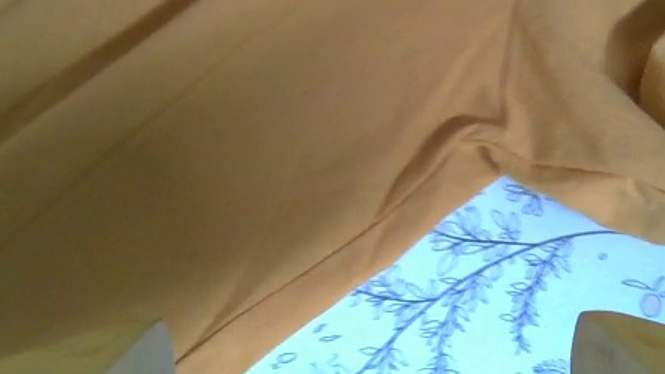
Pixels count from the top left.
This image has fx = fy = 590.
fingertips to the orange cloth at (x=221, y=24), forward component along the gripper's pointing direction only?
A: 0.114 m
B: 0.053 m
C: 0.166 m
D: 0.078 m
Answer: A
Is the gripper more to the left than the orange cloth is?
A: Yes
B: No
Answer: B
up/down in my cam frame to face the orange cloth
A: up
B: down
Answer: A
